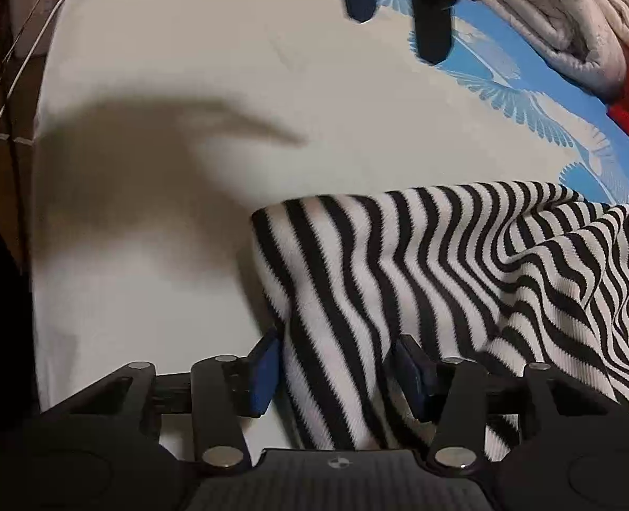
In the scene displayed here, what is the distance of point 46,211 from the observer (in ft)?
0.555

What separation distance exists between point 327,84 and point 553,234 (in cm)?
21.7

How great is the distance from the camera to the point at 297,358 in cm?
14.7

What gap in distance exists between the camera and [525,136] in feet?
1.265

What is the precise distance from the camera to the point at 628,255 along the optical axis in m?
0.210

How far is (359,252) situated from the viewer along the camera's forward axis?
177 millimetres

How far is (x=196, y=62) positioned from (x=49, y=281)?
214 millimetres

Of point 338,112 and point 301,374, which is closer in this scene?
point 301,374

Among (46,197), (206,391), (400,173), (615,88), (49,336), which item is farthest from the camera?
(615,88)

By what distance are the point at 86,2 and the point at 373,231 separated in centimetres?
39.9

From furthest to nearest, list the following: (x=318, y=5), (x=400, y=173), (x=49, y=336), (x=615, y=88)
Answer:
1. (x=615, y=88)
2. (x=318, y=5)
3. (x=400, y=173)
4. (x=49, y=336)

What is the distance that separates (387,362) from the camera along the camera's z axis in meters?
0.155

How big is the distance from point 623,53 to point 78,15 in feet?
3.274

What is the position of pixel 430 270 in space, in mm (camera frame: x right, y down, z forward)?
(58, 8, 191)

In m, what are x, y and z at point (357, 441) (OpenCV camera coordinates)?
(0.015, 0.069, 0.135)

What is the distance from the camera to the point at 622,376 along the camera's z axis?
6.81 inches

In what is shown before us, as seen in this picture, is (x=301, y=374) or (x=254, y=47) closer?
(x=301, y=374)

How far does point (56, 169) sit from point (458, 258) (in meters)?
0.231

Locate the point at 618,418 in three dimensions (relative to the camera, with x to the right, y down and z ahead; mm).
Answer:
(57, 31, 54)

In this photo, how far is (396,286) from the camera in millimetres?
177

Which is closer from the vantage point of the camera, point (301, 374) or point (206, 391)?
point (206, 391)

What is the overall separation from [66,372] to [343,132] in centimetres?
23.4

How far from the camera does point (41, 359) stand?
13.1cm
